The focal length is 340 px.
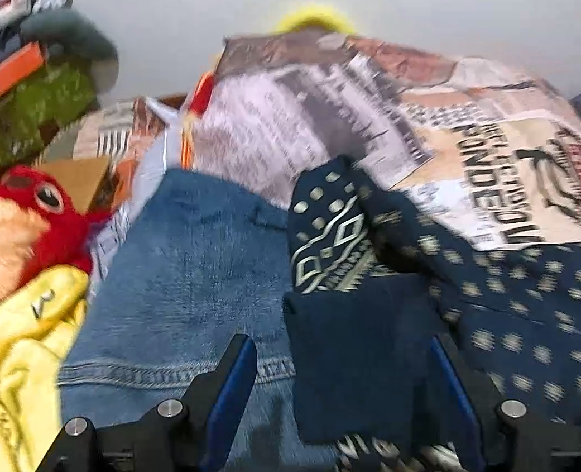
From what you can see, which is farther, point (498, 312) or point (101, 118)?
point (101, 118)

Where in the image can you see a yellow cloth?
(29, 342)

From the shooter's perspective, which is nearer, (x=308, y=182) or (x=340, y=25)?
(x=308, y=182)

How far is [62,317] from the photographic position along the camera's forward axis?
0.300m

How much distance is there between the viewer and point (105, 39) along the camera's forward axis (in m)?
1.107

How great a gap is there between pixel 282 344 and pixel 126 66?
151.8cm

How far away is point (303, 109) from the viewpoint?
42.1 centimetres

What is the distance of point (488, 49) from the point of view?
1031mm

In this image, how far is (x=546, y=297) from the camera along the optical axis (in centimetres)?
19.0

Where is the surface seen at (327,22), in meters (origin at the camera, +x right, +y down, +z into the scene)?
(0.107, -0.785, 1.080)

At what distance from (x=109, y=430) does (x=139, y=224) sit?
0.533 ft

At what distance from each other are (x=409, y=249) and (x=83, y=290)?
0.360m

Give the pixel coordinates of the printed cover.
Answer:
[454,118]

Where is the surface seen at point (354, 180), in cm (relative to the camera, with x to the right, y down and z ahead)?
(4.3, -3.8, 23.0)

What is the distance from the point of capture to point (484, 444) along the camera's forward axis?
0.182 ft

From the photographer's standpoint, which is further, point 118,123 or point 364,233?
point 118,123

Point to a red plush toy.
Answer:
(1, 241)

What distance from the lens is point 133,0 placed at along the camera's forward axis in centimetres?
103.0

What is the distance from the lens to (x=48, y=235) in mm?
379

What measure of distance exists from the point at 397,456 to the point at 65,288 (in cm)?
37.0
